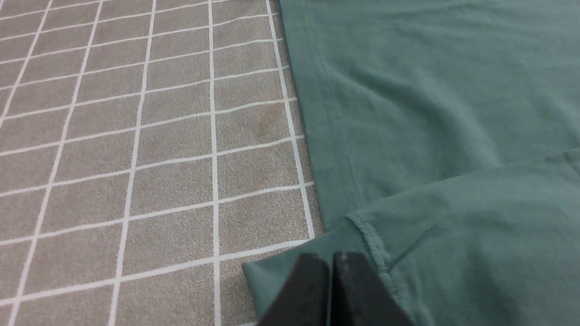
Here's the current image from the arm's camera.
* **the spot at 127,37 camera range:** 465 millimetres
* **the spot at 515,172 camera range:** 300 millimetres
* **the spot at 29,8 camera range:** 528 millimetres
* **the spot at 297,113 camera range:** 363 millimetres
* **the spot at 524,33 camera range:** 390 millimetres
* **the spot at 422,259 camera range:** 269 millimetres
